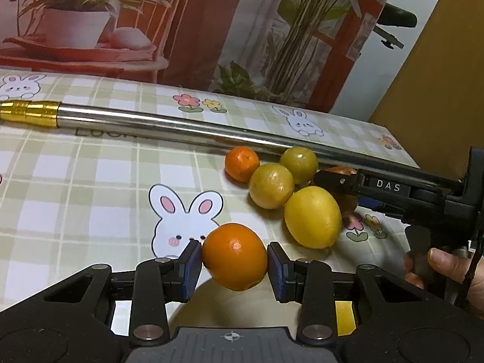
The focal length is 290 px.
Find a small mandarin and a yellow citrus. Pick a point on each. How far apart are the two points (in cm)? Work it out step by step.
Small mandarin: at (242, 163), depth ≈ 29.9 cm
Yellow citrus: at (271, 185), depth ≈ 27.7 cm
Gap in the image plane ≈ 3.6 cm
Depth gap = 29.9 - 27.7 = 2.2 cm
Total distance = √(gap in the image plane² + depth gap²) = √(3.6² + 2.2²) = 4.2 cm
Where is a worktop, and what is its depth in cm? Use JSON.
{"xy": [46, 189], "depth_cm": 22.0}
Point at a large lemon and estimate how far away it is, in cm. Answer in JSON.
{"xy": [313, 217], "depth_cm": 25.3}
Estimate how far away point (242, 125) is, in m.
0.405
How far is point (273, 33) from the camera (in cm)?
58.9
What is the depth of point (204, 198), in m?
0.281
